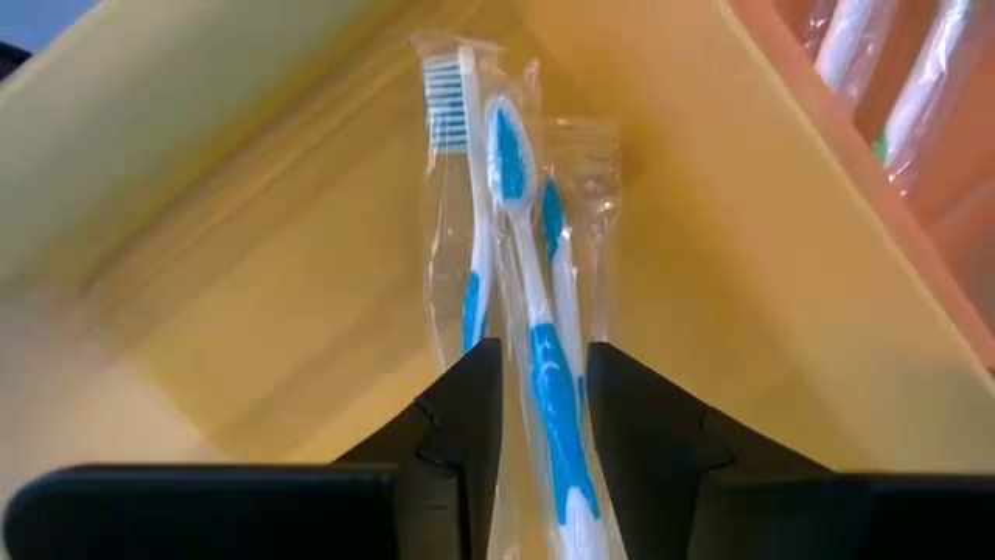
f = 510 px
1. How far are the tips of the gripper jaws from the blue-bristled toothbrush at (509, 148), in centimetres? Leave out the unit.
6
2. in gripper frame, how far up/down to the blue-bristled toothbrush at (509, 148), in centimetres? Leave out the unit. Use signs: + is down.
-4
